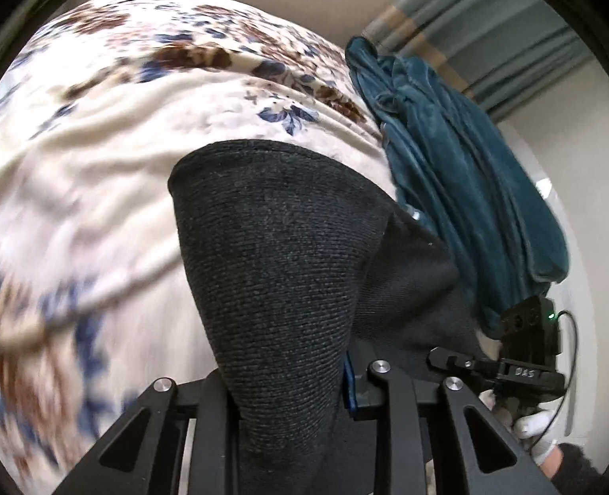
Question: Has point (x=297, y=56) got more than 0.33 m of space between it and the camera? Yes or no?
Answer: yes

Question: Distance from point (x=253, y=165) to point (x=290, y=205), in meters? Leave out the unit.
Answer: 0.017

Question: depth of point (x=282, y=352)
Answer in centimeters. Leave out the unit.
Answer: 6.4

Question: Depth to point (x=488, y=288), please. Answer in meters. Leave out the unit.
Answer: 0.337

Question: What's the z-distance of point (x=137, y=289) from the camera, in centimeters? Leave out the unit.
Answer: 14.4

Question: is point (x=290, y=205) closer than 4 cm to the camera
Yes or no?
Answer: no

